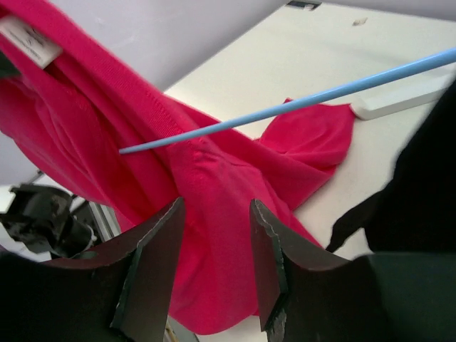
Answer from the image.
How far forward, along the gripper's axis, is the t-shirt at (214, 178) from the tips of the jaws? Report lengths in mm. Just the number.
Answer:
38
